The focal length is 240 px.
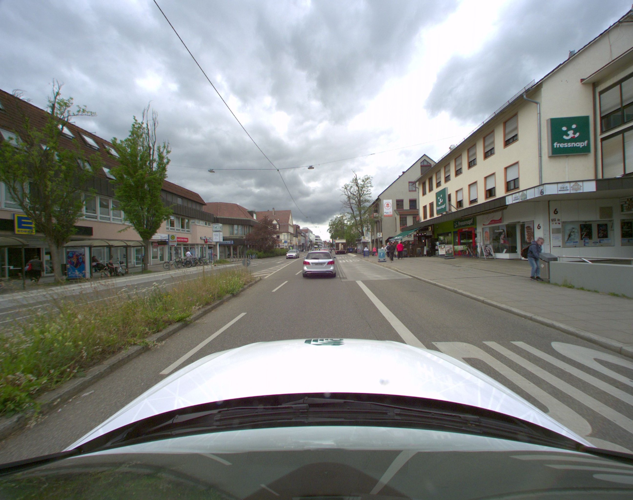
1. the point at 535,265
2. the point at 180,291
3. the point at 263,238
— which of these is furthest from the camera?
the point at 263,238

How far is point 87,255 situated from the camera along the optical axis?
15622mm

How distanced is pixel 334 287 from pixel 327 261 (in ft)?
9.73

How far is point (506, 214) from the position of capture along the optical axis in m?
15.5

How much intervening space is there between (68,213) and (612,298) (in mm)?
24764

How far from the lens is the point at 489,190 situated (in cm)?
1784

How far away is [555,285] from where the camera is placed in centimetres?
736

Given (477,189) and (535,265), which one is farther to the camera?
(477,189)

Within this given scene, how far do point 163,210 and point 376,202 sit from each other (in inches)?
1438

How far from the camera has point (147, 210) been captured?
66.8 feet

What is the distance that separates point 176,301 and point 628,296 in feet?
35.4

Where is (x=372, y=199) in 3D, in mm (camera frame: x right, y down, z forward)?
(9048, -8538, 41865)

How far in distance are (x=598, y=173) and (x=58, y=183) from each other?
29.3 m

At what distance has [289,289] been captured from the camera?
906cm

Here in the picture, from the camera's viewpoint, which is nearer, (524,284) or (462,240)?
(524,284)

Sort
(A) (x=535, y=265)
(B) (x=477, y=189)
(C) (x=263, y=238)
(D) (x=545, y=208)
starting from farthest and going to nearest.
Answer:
1. (C) (x=263, y=238)
2. (B) (x=477, y=189)
3. (D) (x=545, y=208)
4. (A) (x=535, y=265)

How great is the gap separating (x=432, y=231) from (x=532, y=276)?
18680mm

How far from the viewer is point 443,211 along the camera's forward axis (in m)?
20.7

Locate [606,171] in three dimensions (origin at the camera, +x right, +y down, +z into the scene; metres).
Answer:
(14.95, -4.02, 12.42)

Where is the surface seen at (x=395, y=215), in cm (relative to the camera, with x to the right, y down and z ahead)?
(1326, -585, 4232)

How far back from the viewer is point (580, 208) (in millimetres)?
12600

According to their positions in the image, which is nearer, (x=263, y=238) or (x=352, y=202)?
(x=352, y=202)

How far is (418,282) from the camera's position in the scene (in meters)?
9.86
